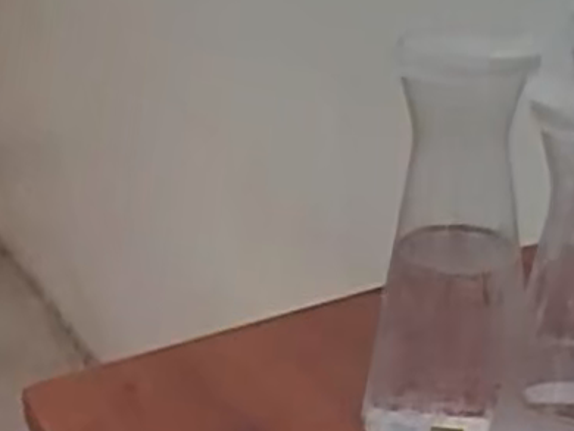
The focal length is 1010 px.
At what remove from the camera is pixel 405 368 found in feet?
1.875

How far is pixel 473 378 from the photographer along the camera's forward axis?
1.830 ft

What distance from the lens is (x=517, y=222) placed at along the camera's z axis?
0.563 meters

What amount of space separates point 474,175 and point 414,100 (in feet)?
0.212

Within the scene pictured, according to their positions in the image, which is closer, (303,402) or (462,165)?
(462,165)

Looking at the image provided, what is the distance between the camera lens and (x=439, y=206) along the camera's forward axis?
0.576 metres

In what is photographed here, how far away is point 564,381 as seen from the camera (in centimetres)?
50.1

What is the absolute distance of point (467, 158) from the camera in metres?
0.528

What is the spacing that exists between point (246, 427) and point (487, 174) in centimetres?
20.9

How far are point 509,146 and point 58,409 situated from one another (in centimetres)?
31.6

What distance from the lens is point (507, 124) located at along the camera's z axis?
0.483 metres

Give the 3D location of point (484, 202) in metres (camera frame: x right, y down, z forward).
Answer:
(0.110, -0.007, 0.555)

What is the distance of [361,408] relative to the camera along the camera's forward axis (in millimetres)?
590

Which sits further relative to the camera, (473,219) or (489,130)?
(473,219)

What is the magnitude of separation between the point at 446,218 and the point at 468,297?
6.4 cm

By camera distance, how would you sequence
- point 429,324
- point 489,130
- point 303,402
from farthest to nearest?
point 303,402 > point 429,324 > point 489,130

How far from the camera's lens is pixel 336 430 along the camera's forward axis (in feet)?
1.943

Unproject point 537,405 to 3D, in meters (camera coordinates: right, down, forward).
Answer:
(0.124, 0.094, 0.491)

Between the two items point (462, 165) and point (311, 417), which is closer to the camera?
point (462, 165)

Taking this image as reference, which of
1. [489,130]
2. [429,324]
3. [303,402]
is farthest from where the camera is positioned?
[303,402]

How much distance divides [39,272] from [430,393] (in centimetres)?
224.1

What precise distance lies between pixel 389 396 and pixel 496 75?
20.9cm

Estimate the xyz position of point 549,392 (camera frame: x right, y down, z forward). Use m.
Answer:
(0.131, 0.088, 0.496)
